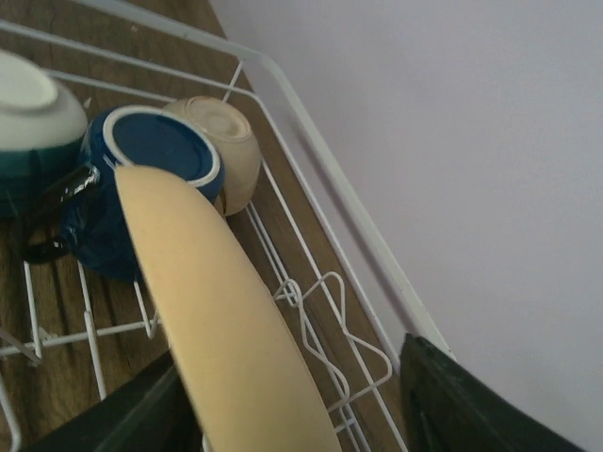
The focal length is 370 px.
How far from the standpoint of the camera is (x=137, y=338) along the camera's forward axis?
248mm

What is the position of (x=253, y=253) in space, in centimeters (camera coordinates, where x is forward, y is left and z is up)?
(35.4, 4.4, -2.7)

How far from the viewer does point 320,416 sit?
0.255 feet

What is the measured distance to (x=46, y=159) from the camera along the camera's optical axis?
0.222 metres

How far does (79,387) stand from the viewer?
213 mm

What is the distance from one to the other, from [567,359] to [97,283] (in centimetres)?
33.9

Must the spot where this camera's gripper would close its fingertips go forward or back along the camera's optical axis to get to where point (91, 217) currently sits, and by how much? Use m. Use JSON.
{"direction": "forward", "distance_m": 0.113}

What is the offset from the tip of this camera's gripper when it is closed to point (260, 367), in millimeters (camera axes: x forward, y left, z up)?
(-23, 9, 6)

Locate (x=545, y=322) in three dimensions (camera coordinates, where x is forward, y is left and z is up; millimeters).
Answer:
(272, -184, -72)

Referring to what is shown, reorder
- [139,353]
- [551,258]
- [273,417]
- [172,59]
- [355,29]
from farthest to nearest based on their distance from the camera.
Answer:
1. [172,59]
2. [355,29]
3. [551,258]
4. [139,353]
5. [273,417]

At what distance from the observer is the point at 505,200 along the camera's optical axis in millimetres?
292

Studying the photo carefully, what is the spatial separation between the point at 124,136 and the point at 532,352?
12.73 inches

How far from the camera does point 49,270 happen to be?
0.242 meters

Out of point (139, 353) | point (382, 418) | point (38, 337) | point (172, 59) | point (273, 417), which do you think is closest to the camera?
point (273, 417)

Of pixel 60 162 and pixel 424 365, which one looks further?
pixel 60 162

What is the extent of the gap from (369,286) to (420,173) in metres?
0.128

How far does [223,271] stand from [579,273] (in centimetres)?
27.5

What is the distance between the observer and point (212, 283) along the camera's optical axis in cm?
8.0

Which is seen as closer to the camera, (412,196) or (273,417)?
(273,417)

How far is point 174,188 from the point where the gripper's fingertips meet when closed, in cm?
5.7

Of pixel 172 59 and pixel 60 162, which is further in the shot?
pixel 172 59

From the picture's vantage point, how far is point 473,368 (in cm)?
31.2

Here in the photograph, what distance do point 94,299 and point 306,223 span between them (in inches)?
9.52

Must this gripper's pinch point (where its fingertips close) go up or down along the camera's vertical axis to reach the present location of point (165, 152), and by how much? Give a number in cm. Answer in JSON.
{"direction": "up", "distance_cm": 7.9}

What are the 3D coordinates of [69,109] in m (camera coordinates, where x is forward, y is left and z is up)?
(0.241, 0.153, 0.077)

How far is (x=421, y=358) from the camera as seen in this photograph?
0.080 meters

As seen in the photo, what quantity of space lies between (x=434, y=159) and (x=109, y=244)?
276mm
